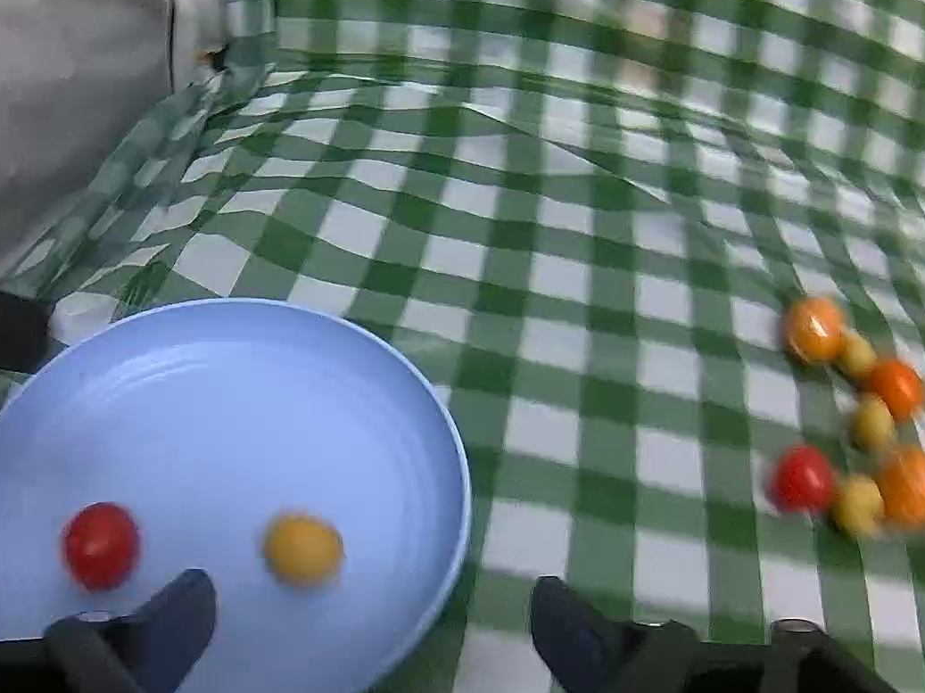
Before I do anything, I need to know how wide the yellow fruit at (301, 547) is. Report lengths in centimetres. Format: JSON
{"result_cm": 2.9}

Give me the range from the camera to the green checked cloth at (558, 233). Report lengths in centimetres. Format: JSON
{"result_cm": 38.2}

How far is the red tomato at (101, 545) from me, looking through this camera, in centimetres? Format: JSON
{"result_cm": 21.9}

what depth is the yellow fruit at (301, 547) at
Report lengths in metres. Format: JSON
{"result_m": 0.225}

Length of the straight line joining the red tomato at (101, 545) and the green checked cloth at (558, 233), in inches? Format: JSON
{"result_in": 12.1}

